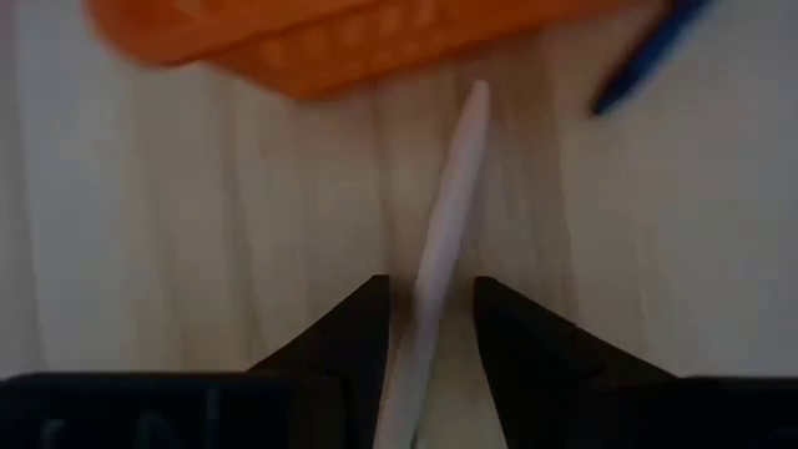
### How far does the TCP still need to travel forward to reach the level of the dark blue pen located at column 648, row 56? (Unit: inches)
~0.5 inches

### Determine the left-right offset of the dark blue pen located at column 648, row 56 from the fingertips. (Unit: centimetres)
right by 5.2 centimetres

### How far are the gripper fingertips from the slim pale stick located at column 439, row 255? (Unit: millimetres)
~17 millimetres

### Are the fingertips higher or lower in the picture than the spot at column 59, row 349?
higher

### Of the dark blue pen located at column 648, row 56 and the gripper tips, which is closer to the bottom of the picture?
the gripper tips

